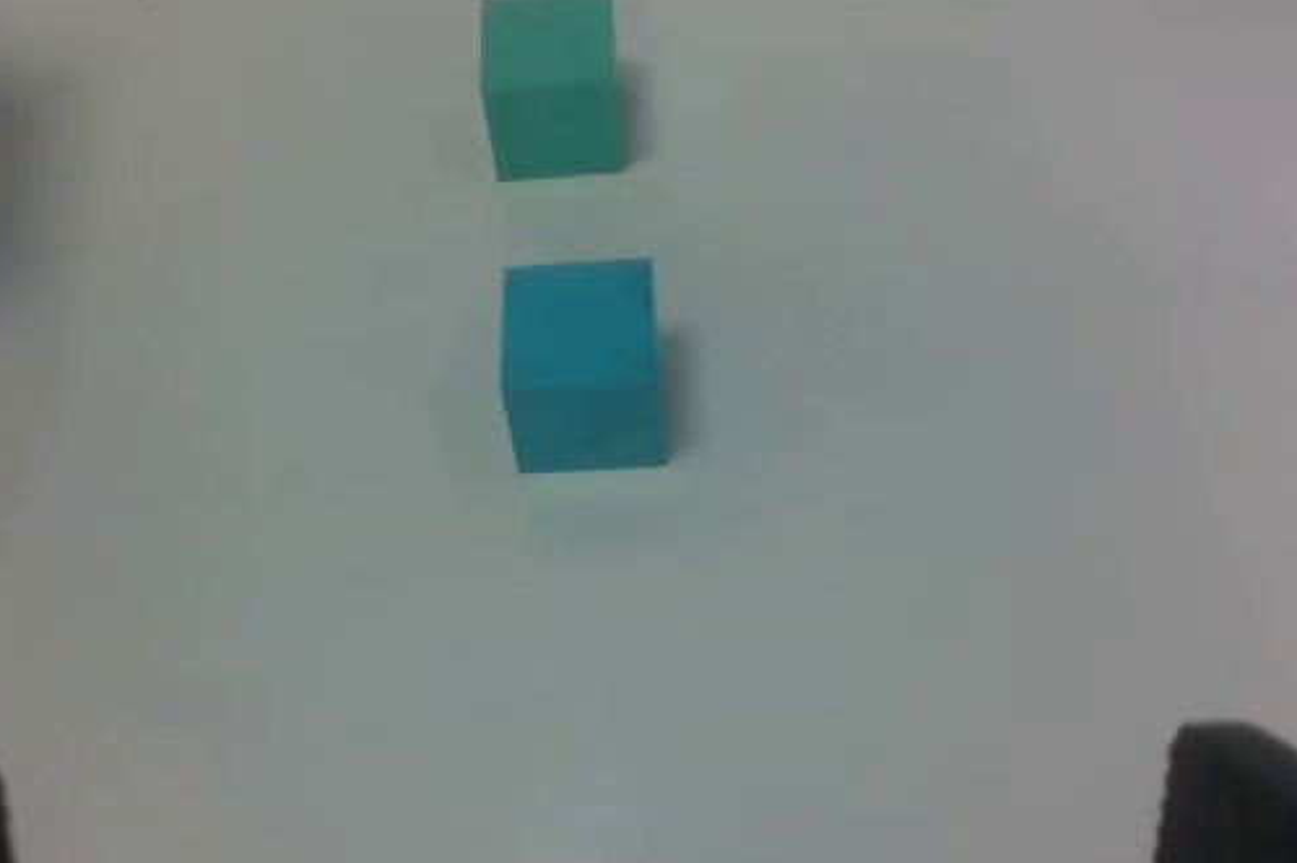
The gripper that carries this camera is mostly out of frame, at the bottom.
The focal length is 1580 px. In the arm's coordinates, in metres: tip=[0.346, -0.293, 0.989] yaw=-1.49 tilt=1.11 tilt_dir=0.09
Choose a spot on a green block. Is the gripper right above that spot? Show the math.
Green block: pixel (552, 81)
Spot straight below the gripper: below the image
Offset right in the image: about 0.012 m
Offset up in the image: about 0.303 m
Image right, in the arm's axes = (cos(yaw), sin(yaw)) = (cos(-1.49), sin(-1.49)) = (0.081, -0.997)
Image up, in the arm's axes = (-sin(yaw), cos(yaw)) = (0.997, 0.081)
Move = offset right * image right + offset up * image up = 0.012 * (0.081, -0.997) + 0.303 * (0.997, 0.081) = (0.303, 0.013) m
New position = tip + move = (0.346, -0.293) + (0.303, 0.013) = (0.649, -0.280) m
Distance to move = sqrt(0.303^2 + 0.013^2) = 0.303 m
Lined up (within 0.02 m)? 0.303 >= 0.02, so no
